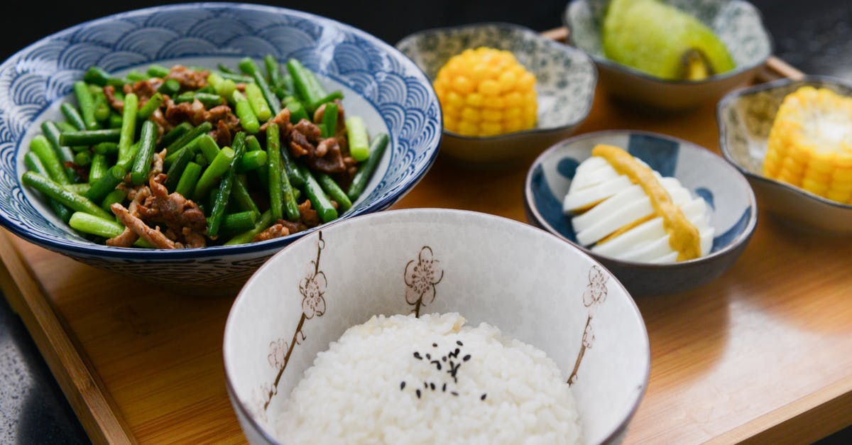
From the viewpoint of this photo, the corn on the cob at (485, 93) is 21.2 inches away.
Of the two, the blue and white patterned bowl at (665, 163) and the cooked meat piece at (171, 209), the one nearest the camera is the cooked meat piece.
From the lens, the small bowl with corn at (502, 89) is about 21.2 inches away.
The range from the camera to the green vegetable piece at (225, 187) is 18.0 inches.
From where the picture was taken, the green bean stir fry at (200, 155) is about 18.4 inches away.
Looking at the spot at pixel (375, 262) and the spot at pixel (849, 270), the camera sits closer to the spot at pixel (375, 262).
